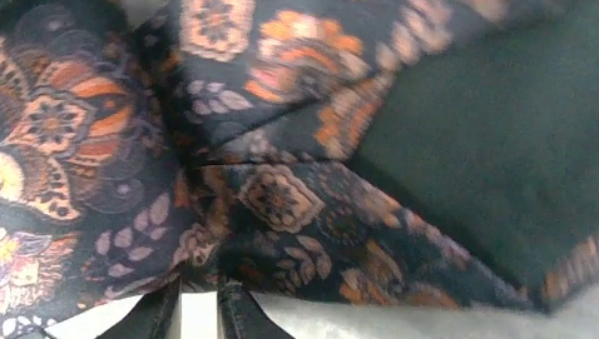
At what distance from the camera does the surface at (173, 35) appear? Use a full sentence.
Relative to the camera, the surface at (173, 35) sits at a depth of 12.1 centimetres.

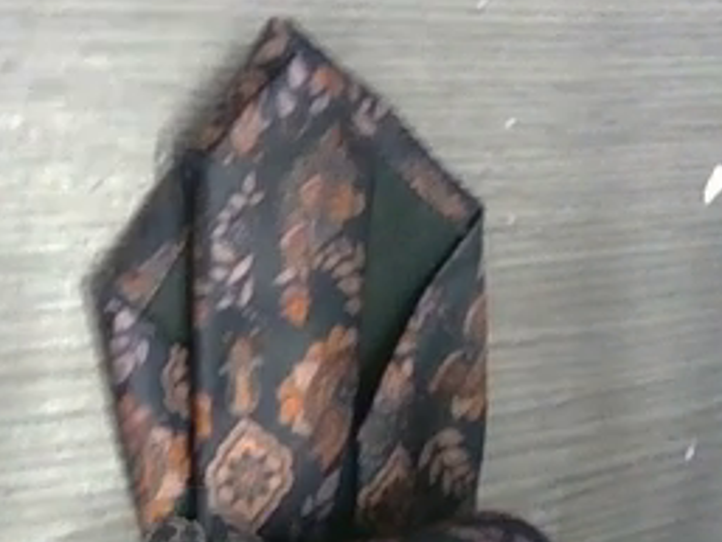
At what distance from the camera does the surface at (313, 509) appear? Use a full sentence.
Relative to the camera, the surface at (313, 509) sits at a depth of 22.0 centimetres.

